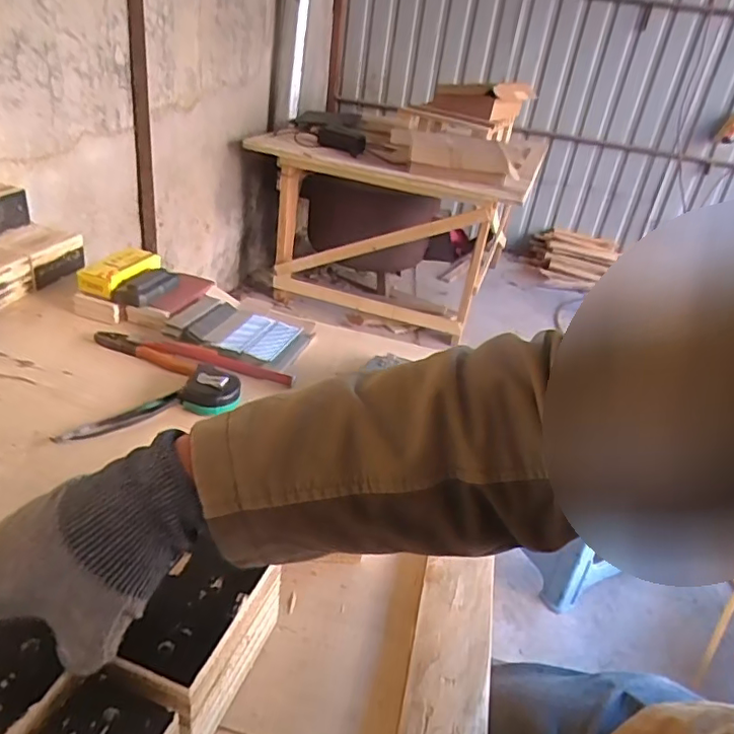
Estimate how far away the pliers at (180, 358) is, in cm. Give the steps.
Opposite edges: (100, 346), (292, 376)
Actual size parallel to the image plane ≈ 26.0 cm
Size in the image = √((292 - 100)² + (376 - 346)²) = 194 px
Focal length ≈ 580 px
Distance = focal length · actual size / size in the image = 580 · 26.0 / 194 = 77.7 cm
